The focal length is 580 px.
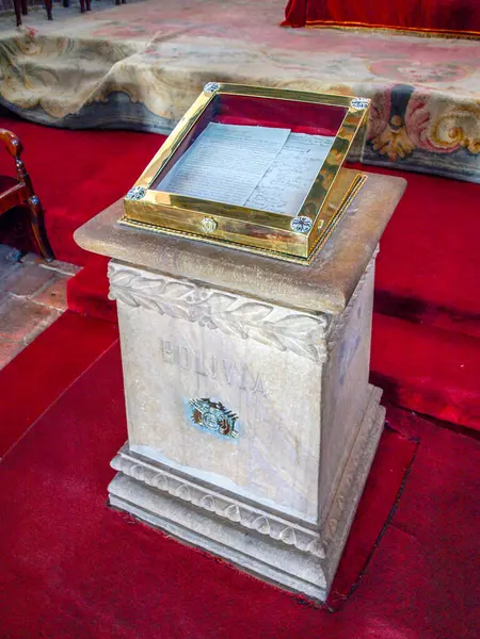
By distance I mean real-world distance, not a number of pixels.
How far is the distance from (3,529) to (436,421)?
4.14ft

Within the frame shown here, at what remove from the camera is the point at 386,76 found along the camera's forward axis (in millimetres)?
2746

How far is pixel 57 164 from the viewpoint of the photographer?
2.92 m

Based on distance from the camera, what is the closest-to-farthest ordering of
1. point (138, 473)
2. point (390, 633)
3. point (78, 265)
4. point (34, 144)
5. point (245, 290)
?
point (245, 290) < point (390, 633) < point (138, 473) < point (78, 265) < point (34, 144)

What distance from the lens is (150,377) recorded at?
1.38 meters

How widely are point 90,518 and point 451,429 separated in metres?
1.07

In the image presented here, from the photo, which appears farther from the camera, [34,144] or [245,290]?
[34,144]

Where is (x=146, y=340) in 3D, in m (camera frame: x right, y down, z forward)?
(-0.21, 0.05, 1.32)

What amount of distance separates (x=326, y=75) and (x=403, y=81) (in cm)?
37

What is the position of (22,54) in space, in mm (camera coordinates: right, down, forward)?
(-1326, -1620, 3541)

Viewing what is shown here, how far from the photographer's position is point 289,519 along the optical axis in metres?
1.35

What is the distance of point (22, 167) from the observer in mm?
2361

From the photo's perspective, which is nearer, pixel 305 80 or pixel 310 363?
pixel 310 363

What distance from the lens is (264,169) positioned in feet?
3.89

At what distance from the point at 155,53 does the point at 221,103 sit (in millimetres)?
2119

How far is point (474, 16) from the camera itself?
3281 millimetres

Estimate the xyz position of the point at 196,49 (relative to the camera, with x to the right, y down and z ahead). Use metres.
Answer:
(-0.24, -1.52, 3.25)

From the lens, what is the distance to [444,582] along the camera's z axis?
1343 mm

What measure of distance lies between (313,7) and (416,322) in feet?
8.83

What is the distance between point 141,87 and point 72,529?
7.71 ft

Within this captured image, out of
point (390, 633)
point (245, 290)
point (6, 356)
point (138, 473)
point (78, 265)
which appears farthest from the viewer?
point (78, 265)

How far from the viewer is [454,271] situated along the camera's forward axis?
1940mm

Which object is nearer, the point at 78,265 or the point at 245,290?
the point at 245,290
